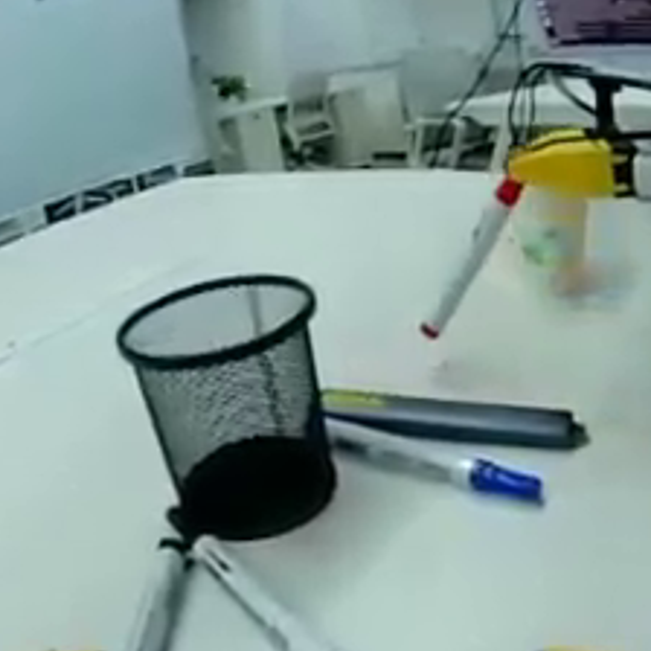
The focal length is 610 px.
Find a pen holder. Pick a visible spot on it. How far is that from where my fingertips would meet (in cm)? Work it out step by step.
Where the fingertips would meet: pixel (310, 599), depth: about 12.4 cm
Pen holder: pixel (219, 353), depth: about 22.6 cm
Forward = object depth - fingertip depth = 22.6 - 12.4 = 10.2 cm
Right of the fingertips: about -3.6 cm
Down from the fingertips: about -5.5 cm
Total distance = sqrt(forward^2 + right^2 + down^2) = sqrt(10.2^2 + (-3.6)^2 + (-5.5)^2) = 12.1 cm
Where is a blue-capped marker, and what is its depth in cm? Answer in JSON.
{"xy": [379, 449], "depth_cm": 30.7}
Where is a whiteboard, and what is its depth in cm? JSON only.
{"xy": [30, 85], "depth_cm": 120.9}
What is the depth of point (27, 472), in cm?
35.0
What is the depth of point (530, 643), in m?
0.197
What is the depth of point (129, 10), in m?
1.338
